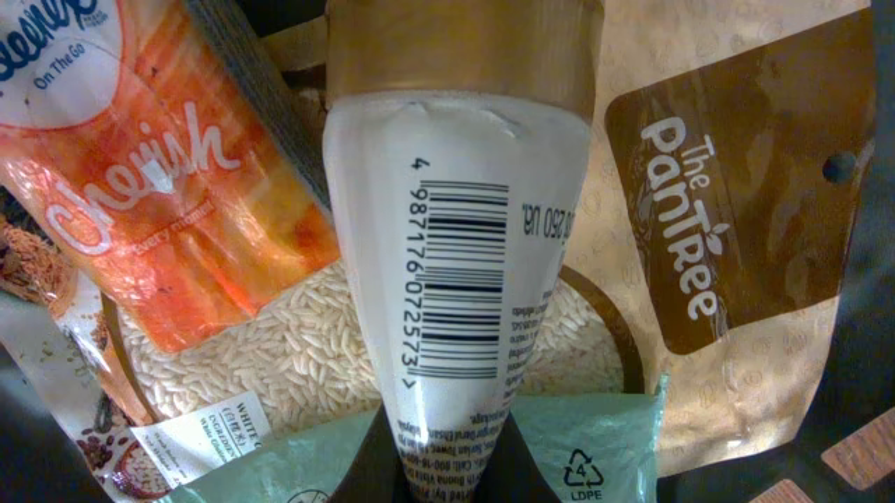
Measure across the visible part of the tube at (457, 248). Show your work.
Real size ≈ 3.3 cm
Endpoints: (340, 245), (563, 252)
Size in the image = √((563 − 340)² + (252 − 245)²) = 223 px
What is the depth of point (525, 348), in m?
0.07
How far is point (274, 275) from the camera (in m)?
0.09
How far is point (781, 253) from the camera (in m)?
0.12
